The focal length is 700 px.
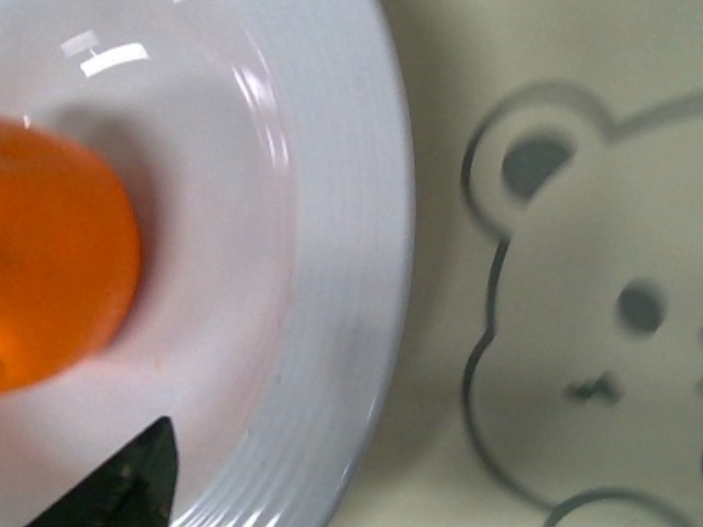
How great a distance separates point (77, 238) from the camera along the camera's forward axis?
170mm

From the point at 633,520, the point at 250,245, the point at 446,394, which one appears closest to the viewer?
the point at 633,520

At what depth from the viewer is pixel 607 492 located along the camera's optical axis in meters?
0.132

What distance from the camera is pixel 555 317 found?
0.464ft

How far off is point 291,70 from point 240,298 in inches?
2.38

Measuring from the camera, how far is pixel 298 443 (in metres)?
0.143

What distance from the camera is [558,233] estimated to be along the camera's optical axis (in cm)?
14.3

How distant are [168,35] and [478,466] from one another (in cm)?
14.1

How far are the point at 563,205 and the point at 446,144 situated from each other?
0.100ft

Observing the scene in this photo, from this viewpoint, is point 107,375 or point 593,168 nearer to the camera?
point 593,168

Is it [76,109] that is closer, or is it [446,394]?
[446,394]

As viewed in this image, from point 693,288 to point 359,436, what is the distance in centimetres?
6.9

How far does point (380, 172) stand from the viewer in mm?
139

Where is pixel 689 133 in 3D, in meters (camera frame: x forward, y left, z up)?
(0.132, -0.065, 0.025)

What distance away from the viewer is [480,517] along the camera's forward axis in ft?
0.475

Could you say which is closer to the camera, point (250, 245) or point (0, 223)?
point (0, 223)

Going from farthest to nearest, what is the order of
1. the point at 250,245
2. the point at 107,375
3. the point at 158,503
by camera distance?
the point at 107,375, the point at 250,245, the point at 158,503

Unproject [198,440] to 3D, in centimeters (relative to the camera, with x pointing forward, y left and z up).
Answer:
(18.2, 4.0, -4.6)

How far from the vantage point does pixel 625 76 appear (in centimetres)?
13.9

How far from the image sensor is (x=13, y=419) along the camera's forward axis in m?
0.222

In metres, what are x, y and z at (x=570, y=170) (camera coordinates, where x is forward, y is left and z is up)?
(0.143, -0.045, 0.019)

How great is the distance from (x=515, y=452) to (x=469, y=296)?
3.4 cm

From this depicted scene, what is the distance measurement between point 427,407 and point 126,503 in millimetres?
84
